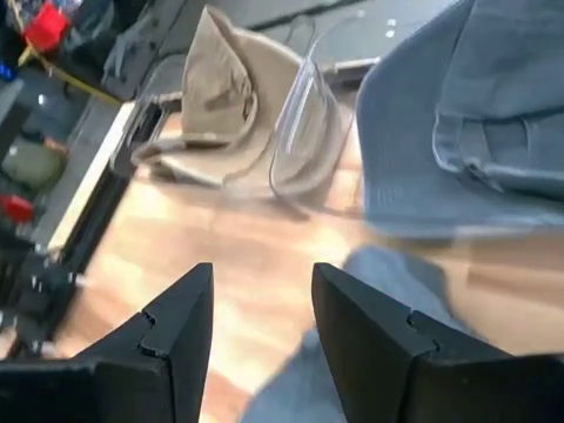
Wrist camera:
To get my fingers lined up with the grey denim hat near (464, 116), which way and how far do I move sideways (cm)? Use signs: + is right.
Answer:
15.8
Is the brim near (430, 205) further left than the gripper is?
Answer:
no
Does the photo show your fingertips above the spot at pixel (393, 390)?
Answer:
yes
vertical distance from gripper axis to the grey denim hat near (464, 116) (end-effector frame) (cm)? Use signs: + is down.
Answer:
-2.4
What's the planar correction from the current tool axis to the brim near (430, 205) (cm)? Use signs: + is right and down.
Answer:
(13.1, 3.5)
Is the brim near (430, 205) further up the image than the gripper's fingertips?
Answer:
yes
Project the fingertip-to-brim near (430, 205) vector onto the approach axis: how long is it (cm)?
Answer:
16.3
